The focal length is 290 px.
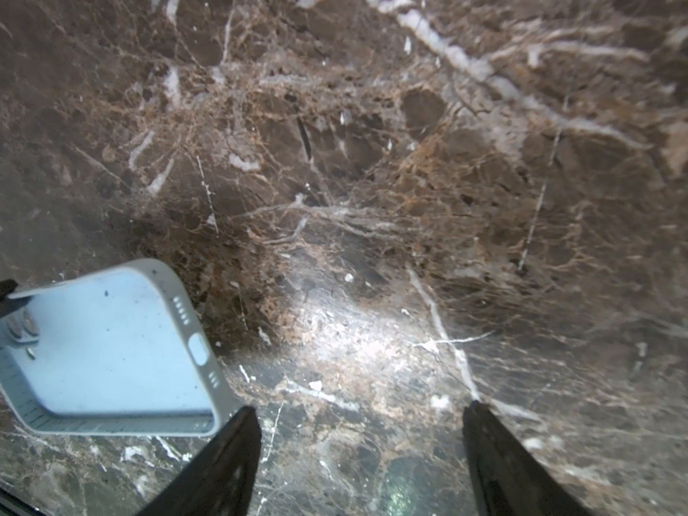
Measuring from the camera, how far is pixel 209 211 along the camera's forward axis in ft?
0.478

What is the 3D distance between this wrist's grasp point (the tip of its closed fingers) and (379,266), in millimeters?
57

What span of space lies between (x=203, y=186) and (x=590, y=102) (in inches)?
6.28

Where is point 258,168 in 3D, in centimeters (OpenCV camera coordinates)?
(-3.8, -3.8, 13.3)

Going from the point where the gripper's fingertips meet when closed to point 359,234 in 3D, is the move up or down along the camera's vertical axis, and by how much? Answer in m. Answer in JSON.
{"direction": "up", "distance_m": 0.059}

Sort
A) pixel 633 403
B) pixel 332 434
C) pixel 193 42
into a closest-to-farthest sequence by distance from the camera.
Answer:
pixel 633 403
pixel 193 42
pixel 332 434

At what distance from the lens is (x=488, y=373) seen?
4.75 inches

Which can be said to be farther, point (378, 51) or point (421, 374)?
point (421, 374)

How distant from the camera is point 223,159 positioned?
5.40 inches

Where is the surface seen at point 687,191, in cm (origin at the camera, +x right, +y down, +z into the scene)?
(11.3, -2.1, 8.7)

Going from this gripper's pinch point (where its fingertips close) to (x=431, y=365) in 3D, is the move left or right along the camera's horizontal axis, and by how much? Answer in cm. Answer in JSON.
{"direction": "right", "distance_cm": 3.4}

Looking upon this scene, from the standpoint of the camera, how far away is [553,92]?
9.3 centimetres

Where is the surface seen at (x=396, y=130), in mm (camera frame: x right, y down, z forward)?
(21, -47, 111)

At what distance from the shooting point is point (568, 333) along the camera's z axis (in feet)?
0.352

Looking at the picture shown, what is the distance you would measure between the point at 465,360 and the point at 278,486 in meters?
0.135

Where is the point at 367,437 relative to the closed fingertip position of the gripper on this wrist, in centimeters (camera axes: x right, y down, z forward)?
(0.7, 3.6, 5.3)

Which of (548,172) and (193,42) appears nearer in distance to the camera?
(548,172)

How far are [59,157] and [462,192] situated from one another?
0.211 meters

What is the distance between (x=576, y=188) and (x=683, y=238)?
0.123ft

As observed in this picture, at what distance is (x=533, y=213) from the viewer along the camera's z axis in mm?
102

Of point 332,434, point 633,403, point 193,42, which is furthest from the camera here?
point 332,434

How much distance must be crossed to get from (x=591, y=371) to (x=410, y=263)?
81 mm

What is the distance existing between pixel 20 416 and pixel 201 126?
22.2cm

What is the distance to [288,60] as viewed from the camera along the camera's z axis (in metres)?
0.118

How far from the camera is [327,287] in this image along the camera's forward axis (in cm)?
13.5

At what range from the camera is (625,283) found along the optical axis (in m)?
0.098
